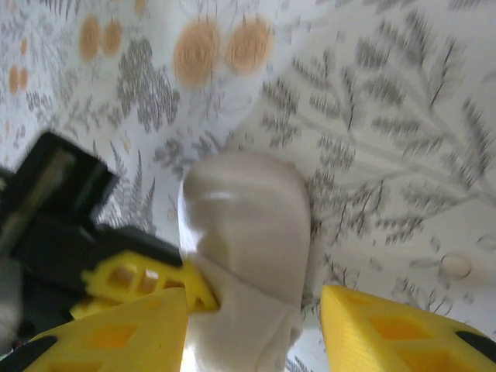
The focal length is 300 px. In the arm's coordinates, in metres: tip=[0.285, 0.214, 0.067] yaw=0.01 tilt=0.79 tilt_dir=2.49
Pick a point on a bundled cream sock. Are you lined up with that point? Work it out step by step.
Bundled cream sock: pixel (243, 207)
Spot straight below the gripper: (328, 264)
Gap right in the picture ~ -0.044 m
Gap up in the picture ~ 0.025 m
Picture right, in the arm's axes = (cos(yaw), sin(yaw)) = (cos(0.01), sin(0.01)) = (1.000, 0.010)
Picture up, in the arm's axes = (-sin(yaw), cos(yaw)) = (-0.010, 1.000)
Move = gap right * picture right + gap up * picture up = -0.044 * (1.000, 0.010) + 0.025 * (-0.010, 1.000) = (-0.044, 0.025) m
New position = tip + move = (0.285, 0.214) + (-0.044, 0.025) = (0.241, 0.239) m
Distance to move = sqrt((-0.044)**2 + 0.025**2) = 0.051 m
Lined up (within 0.02 m)? 0.051 >= 0.02, so no
